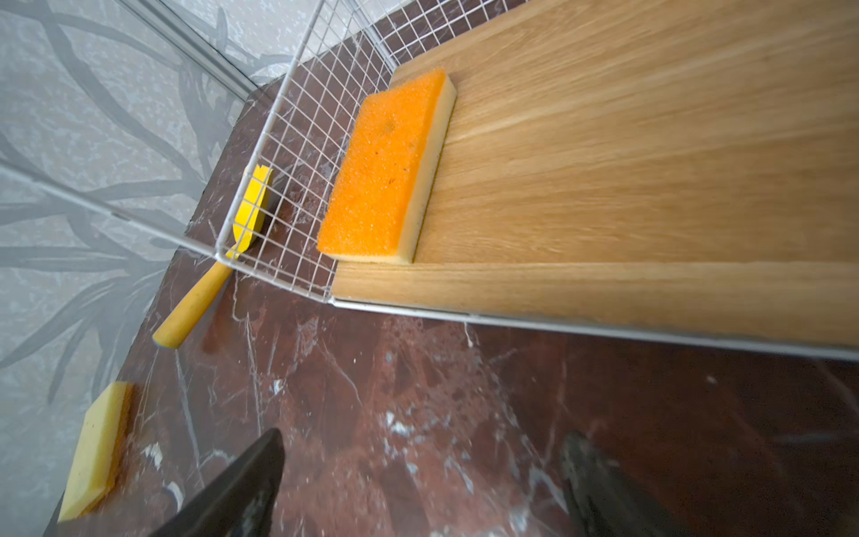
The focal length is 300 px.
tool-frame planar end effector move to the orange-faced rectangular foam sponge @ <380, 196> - 2 centimeters to the left, 4 centimeters up
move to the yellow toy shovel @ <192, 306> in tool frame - 23 centimeters to the left, 8 centimeters down, 20 centimeters forward
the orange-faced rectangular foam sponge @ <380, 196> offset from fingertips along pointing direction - 12 centimeters
